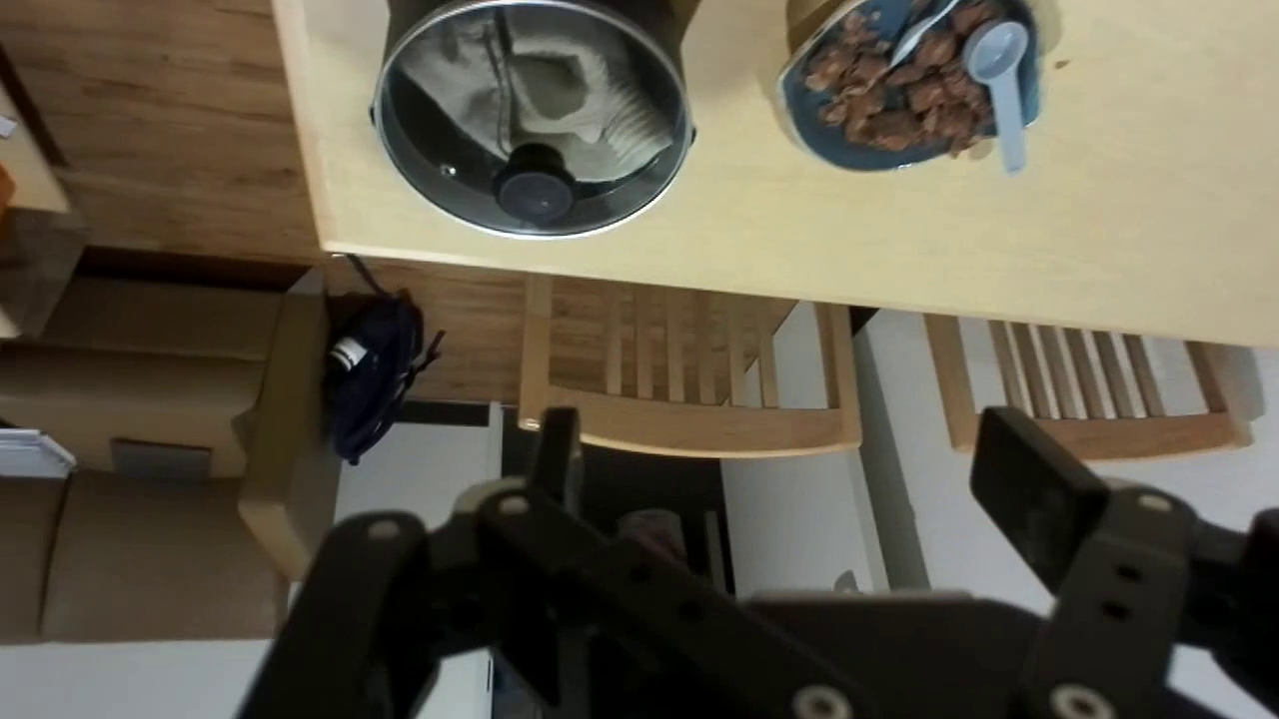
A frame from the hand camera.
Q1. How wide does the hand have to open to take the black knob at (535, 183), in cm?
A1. About 4.9 centimeters across.

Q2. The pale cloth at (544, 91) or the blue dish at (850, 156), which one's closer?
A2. That's the pale cloth.

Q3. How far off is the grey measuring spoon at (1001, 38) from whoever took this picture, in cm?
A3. The grey measuring spoon at (1001, 38) sits about 51.5 centimeters away.

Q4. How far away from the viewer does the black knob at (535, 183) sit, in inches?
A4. Roughly 18.0 inches from the viewpoint.

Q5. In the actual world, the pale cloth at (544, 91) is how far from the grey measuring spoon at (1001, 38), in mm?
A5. Best guess: 322 millimeters.

